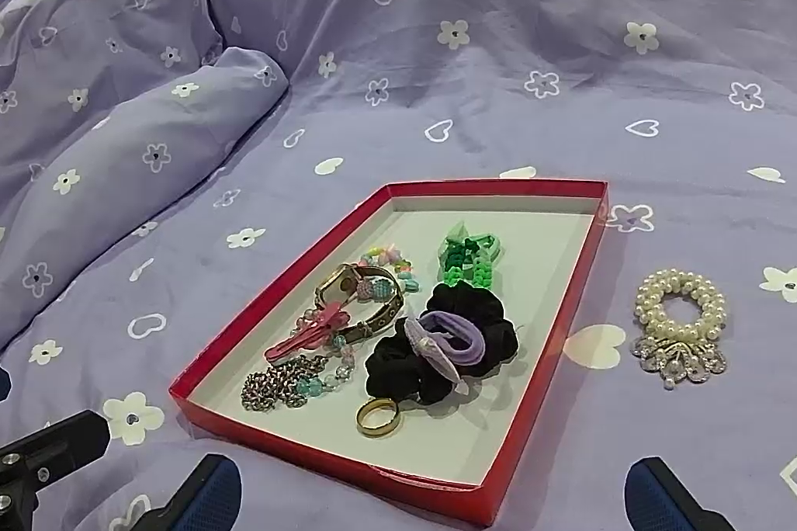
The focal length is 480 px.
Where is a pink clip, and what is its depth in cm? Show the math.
Location: (330, 317)
Endpoints: (274, 362), (342, 311)
Size in pixels = sqrt((342 - 274)^2 + (362 - 311)^2) = 85 px
Actual size ≈ 5.3 cm
Depth = focal length * actual size / size in pixels = 480 * 5.3 / 85 = 29.9 cm
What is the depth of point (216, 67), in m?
0.68
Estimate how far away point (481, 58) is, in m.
0.53
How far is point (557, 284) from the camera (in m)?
0.30
